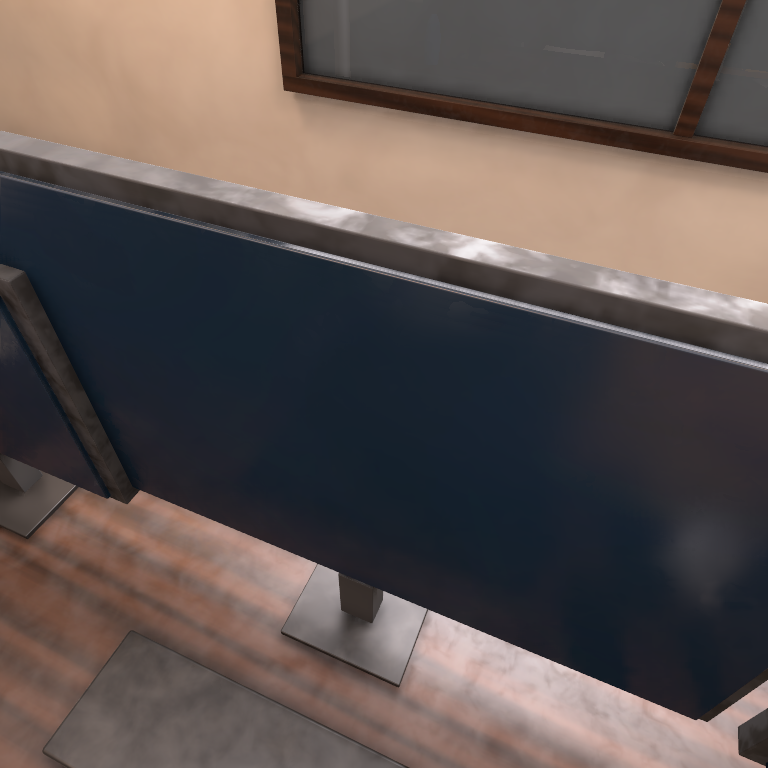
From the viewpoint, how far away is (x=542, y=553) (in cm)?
52.0

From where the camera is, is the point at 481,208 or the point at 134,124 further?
the point at 134,124

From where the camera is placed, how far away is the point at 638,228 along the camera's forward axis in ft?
5.410

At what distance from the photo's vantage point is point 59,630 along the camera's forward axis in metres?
0.800

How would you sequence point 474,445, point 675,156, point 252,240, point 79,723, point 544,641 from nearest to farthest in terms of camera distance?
point 252,240 → point 474,445 → point 544,641 → point 79,723 → point 675,156

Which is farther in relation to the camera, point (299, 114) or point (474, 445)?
point (299, 114)

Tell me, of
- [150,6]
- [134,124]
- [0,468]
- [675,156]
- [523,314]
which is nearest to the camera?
[523,314]

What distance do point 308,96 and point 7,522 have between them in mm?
1471

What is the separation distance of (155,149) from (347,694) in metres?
2.093

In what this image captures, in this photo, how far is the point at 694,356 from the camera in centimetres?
33.2

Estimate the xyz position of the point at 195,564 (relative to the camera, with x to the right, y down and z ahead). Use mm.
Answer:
(-290, 278, 875)

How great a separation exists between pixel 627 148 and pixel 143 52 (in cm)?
158.9

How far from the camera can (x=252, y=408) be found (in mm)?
553

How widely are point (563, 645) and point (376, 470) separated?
29.5 cm

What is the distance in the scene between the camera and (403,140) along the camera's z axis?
1.755 metres

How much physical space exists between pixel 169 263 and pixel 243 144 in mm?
1733

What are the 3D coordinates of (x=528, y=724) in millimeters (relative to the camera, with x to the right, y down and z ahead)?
(185, 436, 727)

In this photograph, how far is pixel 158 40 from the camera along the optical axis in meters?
1.862

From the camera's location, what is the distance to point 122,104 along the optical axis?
6.851 ft

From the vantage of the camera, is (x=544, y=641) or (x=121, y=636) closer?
(x=544, y=641)

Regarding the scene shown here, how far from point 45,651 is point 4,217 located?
0.596 meters

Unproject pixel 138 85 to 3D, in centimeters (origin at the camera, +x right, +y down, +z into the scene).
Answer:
(-86.7, -105.4, 200.7)

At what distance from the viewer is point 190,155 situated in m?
2.118
